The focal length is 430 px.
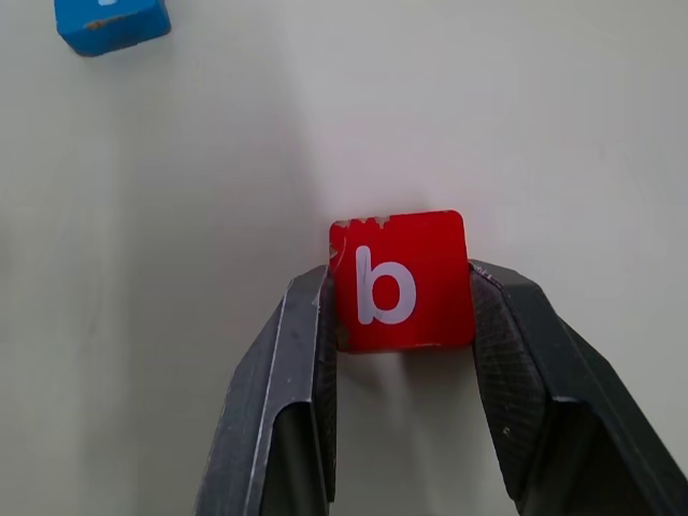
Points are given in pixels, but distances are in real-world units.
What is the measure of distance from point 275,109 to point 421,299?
7.1 cm

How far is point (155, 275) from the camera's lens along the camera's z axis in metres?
0.112

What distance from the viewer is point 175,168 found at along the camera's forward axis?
11.9 centimetres

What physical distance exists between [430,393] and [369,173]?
0.059 m

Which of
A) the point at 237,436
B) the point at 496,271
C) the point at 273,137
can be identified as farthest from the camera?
the point at 273,137

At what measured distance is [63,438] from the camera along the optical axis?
10.0 cm

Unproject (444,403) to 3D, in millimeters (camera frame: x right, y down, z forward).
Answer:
(24, 34, 97)

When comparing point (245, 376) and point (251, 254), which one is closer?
point (245, 376)

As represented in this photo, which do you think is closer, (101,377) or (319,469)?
(319,469)

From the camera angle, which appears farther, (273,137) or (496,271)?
(273,137)

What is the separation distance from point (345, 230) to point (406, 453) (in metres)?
0.052

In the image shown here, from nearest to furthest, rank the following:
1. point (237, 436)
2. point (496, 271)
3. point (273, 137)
point (237, 436)
point (496, 271)
point (273, 137)

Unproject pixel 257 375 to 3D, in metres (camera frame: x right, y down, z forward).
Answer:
(-0.013, 0.018, 0.065)

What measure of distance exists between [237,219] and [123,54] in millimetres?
67

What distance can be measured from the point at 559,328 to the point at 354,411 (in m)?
0.050

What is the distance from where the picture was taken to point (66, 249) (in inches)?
4.49

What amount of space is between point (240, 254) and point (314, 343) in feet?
0.163

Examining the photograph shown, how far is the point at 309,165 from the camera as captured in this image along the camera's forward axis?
0.387ft

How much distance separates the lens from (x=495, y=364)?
7.8 cm

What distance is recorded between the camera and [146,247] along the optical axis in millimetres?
114

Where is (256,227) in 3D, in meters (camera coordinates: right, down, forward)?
(-0.022, -0.008, 0.113)

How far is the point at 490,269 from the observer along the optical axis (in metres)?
0.089

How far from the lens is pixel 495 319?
0.078m
